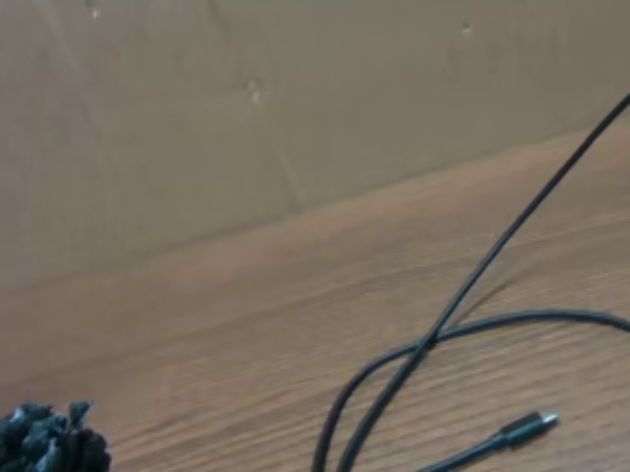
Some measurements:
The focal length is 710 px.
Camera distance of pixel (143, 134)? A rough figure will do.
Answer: Looks like 0.67 metres.
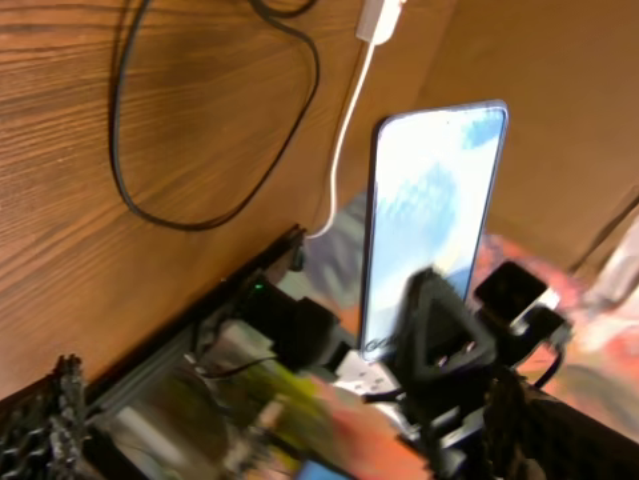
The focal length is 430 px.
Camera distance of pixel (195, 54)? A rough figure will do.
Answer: Looks like 0.30 metres.
